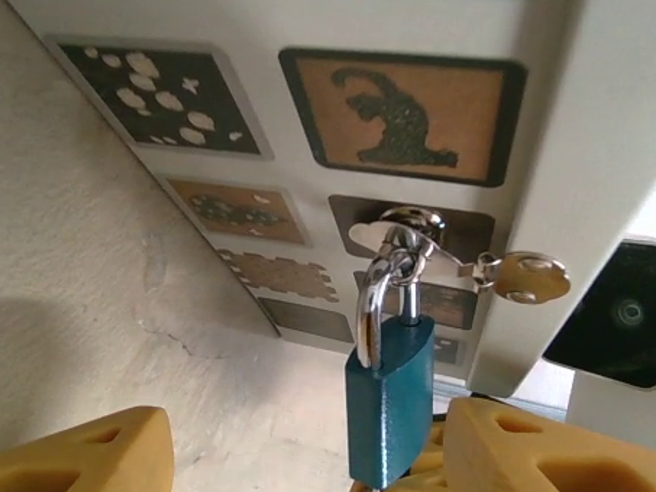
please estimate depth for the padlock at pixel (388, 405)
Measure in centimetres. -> 10.0 centimetres
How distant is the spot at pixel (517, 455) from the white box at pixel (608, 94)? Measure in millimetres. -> 45 millimetres
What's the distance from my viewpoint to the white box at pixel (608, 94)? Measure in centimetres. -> 6.0 centimetres
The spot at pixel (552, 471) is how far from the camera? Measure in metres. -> 0.073 metres
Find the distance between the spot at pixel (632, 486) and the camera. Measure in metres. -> 0.069 metres
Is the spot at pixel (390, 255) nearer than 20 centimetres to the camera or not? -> yes
